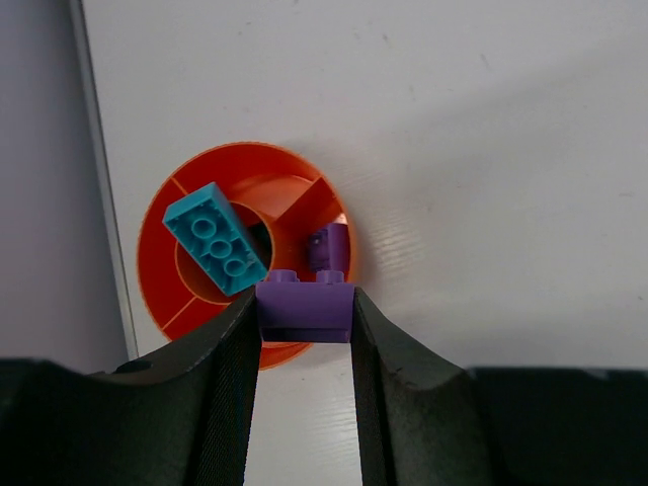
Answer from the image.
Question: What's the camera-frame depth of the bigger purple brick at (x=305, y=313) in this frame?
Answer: 12.8 cm

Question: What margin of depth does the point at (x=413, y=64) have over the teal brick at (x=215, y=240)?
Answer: 11.8 cm

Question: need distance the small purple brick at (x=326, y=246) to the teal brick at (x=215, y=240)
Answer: 8.0 cm

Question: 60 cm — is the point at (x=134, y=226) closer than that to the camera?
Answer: yes

